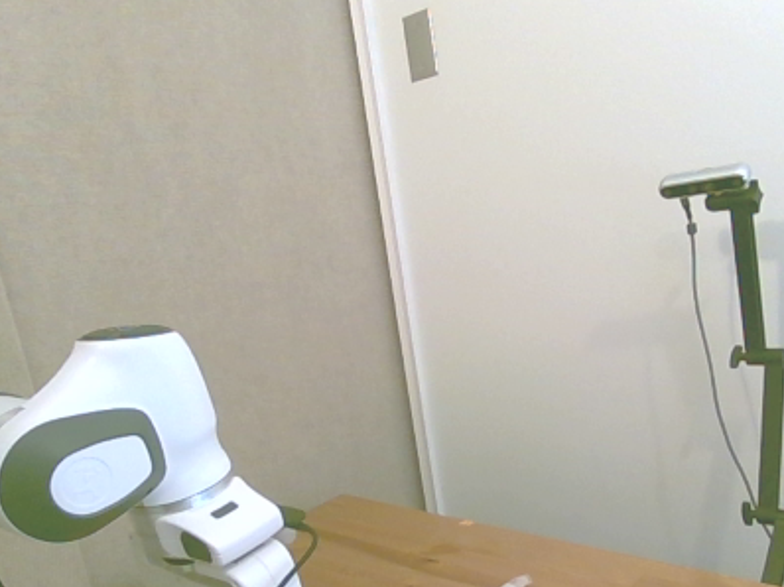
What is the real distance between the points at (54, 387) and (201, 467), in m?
0.12
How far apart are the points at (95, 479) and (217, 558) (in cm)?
10.6
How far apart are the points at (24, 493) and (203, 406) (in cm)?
14.4
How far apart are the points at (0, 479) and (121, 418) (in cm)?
8.3
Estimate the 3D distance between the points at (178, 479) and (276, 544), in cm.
9.1
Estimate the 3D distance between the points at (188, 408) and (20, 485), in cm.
12.9
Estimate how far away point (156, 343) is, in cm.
58.1
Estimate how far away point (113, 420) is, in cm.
54.2
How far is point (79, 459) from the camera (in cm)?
52.1
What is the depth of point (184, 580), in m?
0.67
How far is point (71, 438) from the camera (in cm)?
51.9
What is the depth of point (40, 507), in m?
0.51
